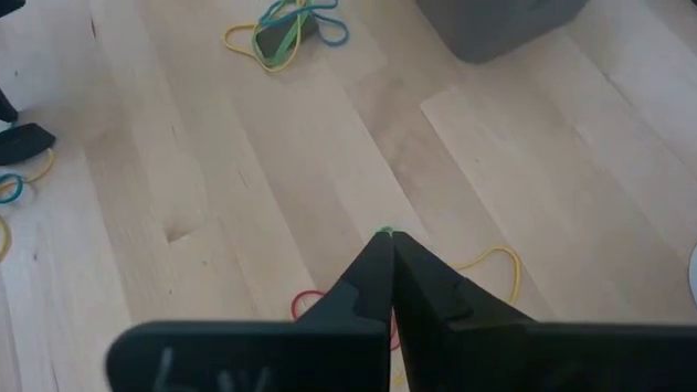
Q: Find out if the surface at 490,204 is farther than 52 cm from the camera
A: no
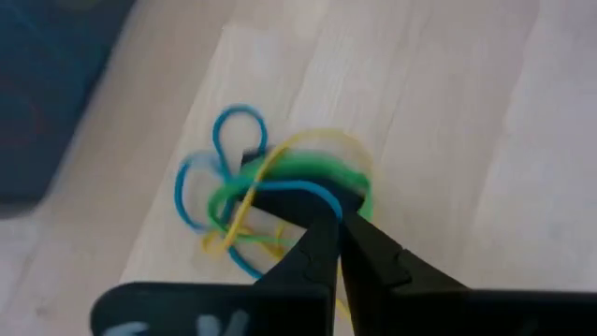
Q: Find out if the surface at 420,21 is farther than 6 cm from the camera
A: yes
